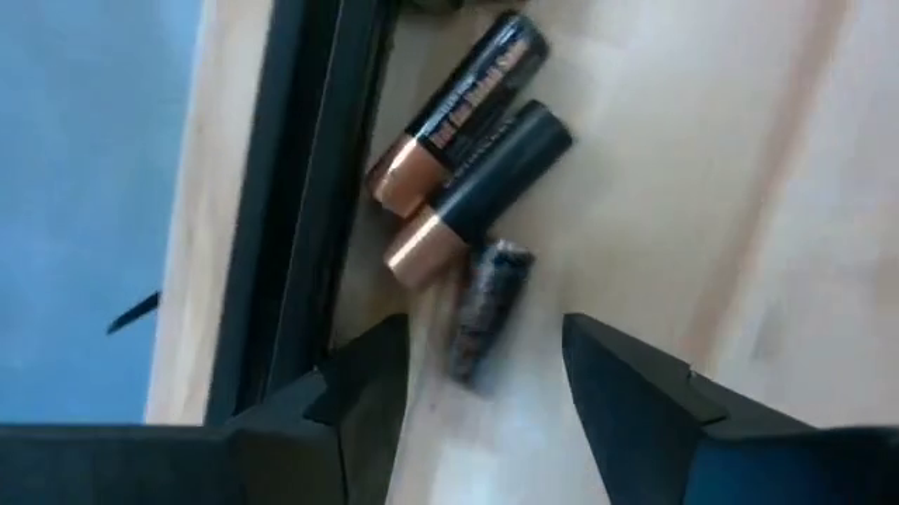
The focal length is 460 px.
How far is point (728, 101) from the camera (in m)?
0.102
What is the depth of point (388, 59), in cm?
10.4
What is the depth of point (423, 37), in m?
0.103
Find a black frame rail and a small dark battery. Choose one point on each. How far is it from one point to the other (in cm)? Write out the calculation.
Black frame rail: at (311, 183), depth ≈ 9.6 cm
Small dark battery: at (482, 303), depth ≈ 10.4 cm
Difference in the image plane ≈ 4.5 cm
Depth difference = 10.4 - 9.6 = 0.8 cm
Straight-line distance = √(difference in the image plane² + depth difference²) = √(4.5² + 0.8²) = 4.6 cm
